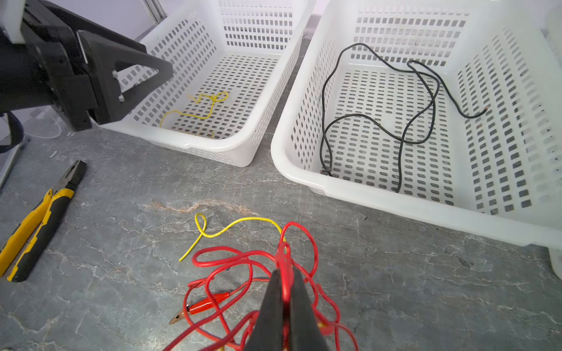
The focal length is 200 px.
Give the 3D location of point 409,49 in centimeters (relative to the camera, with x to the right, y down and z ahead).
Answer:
(22.2, -19.9, 34.9)

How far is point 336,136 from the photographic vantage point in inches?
12.32

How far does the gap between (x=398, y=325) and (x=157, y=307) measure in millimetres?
267

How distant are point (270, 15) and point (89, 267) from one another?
491 millimetres

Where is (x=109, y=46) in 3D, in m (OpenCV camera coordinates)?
(-0.143, -0.093, 0.161)

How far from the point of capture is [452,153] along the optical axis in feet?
0.91

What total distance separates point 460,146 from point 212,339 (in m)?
0.39

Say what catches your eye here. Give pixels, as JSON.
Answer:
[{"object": "red cable", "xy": [236, 261]}, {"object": "black cable", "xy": [402, 139]}]

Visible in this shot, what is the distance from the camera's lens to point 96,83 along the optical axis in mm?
164

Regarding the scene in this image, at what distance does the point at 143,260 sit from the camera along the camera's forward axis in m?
0.26

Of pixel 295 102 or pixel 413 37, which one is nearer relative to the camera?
pixel 295 102

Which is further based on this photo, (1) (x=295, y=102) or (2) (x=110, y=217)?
(2) (x=110, y=217)

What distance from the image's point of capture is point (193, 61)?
0.41 metres

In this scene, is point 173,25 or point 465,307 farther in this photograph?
point 173,25

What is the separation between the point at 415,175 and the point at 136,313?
0.38 metres

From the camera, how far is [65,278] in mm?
260

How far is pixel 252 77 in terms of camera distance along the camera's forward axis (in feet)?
1.35

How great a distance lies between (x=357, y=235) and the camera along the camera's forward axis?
0.803 feet
